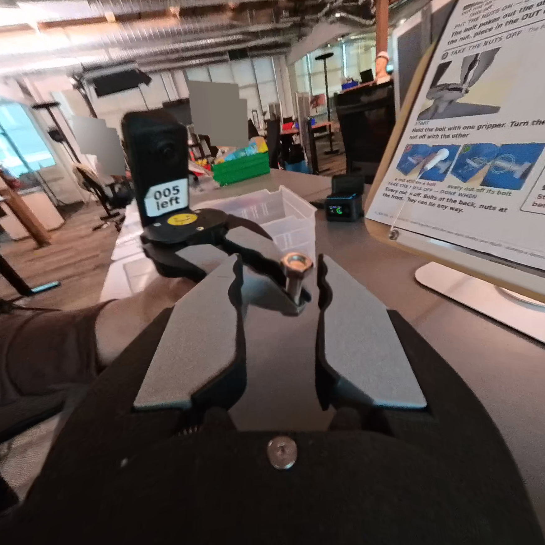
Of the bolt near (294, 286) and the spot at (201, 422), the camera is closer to the spot at (201, 422).
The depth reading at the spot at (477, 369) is 21.7 centimetres.
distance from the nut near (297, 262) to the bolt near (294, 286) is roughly 1.6 centimetres
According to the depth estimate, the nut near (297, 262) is 14.1 centimetres from the camera.
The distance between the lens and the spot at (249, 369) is 27.3 centimetres.
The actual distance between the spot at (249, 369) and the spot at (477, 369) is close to 21.9 centimetres.
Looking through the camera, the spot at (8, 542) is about 27.0 centimetres away.
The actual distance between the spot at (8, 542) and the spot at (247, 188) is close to 105.4 centimetres.
